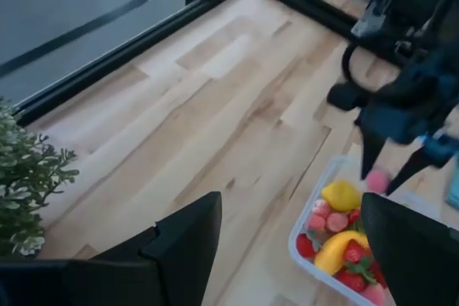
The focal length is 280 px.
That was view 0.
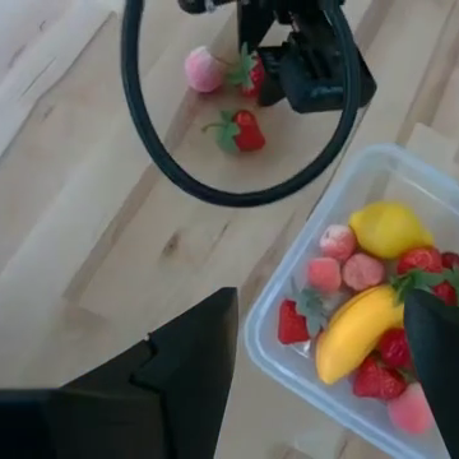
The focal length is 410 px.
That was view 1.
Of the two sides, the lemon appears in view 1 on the right.
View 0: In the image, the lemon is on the right.
